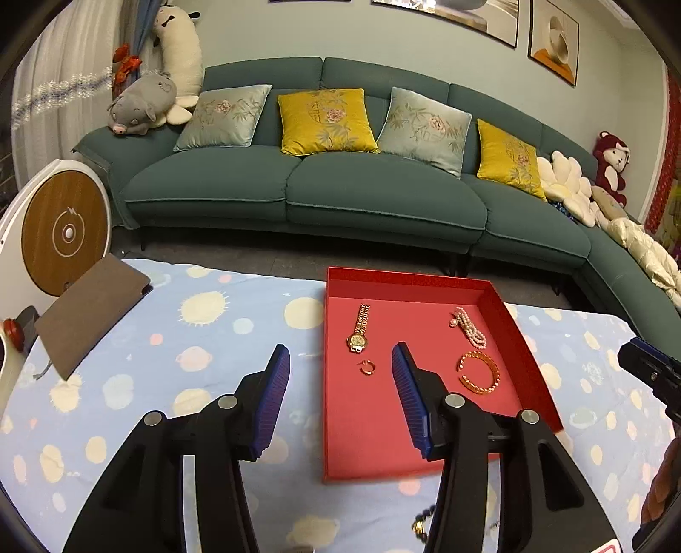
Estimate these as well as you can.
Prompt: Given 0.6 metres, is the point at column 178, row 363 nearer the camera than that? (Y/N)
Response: Y.

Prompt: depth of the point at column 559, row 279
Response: Roughly 1.123 metres.

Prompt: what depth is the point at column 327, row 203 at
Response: Roughly 0.796 metres.

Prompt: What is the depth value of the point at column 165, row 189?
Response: Roughly 0.753 metres.

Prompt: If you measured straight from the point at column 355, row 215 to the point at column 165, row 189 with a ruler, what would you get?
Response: Roughly 0.695 metres.

